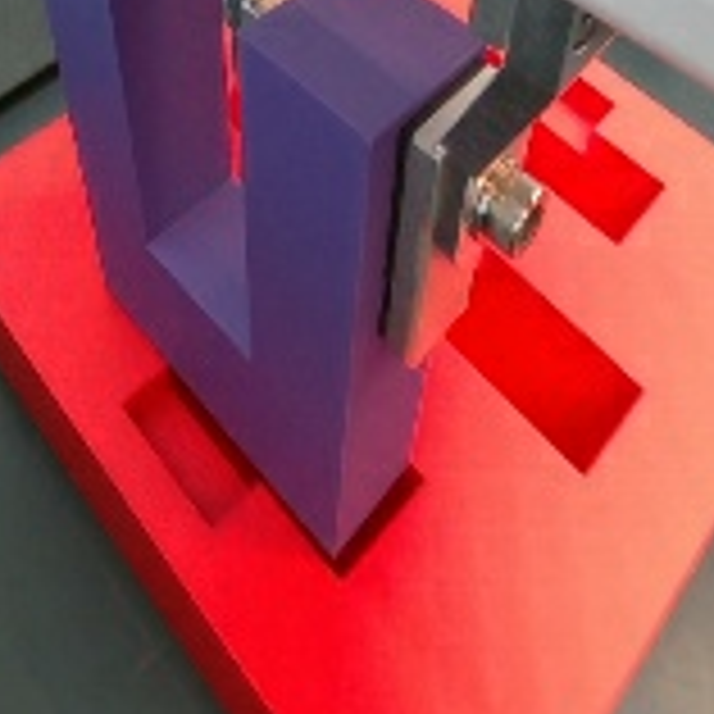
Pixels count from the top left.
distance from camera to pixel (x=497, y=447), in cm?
I'd say 20.6cm.
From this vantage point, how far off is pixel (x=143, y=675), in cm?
About 21.7cm.
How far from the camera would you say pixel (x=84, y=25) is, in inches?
About 6.3in from the camera.
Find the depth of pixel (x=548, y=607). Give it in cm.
Its depth is about 18.5cm.
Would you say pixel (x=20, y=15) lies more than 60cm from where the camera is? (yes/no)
no
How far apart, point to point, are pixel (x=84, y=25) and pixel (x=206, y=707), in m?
Best guess: 0.149m.
